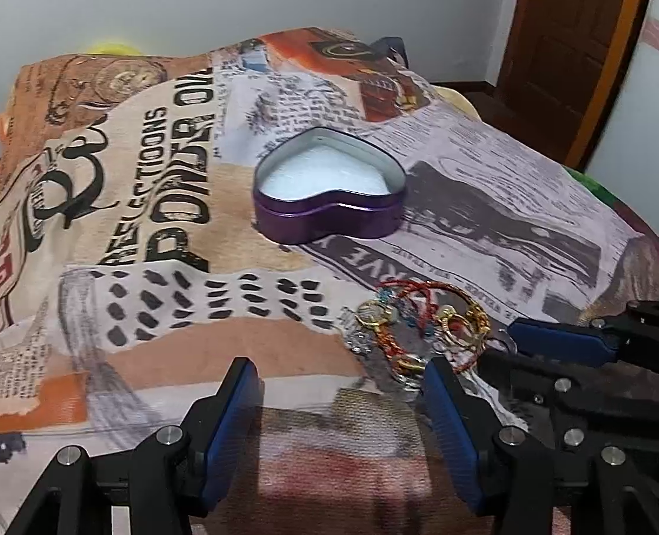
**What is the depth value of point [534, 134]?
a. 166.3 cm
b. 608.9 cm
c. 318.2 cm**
a.

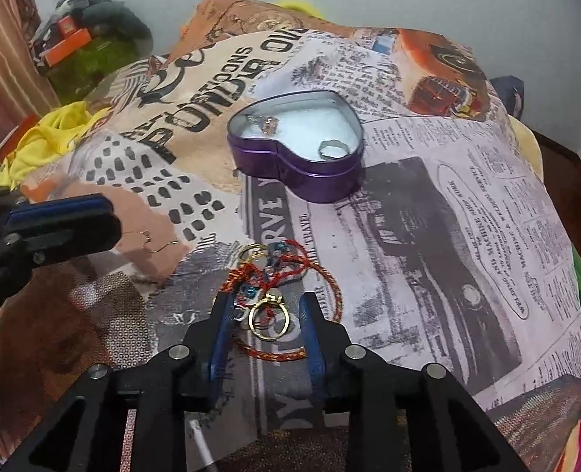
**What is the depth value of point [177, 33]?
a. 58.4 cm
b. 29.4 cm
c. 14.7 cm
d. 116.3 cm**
d.

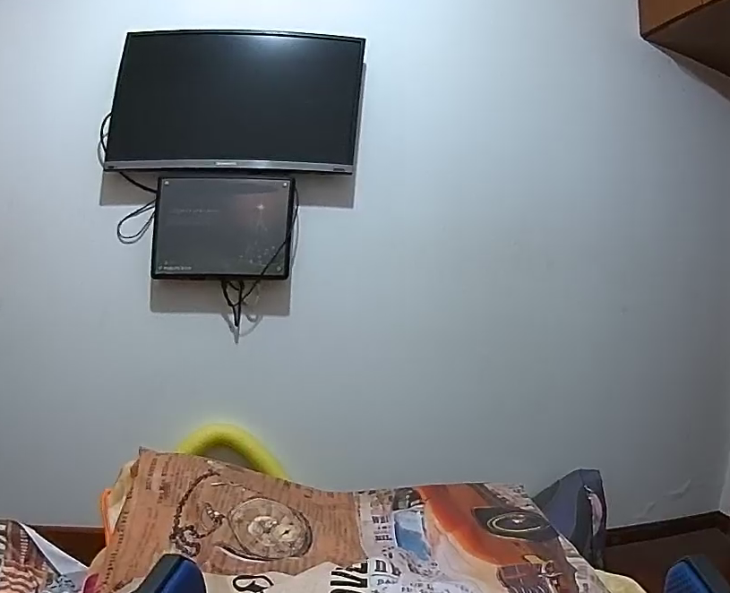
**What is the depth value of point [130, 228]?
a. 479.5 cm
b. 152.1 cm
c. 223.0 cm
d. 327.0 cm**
b.

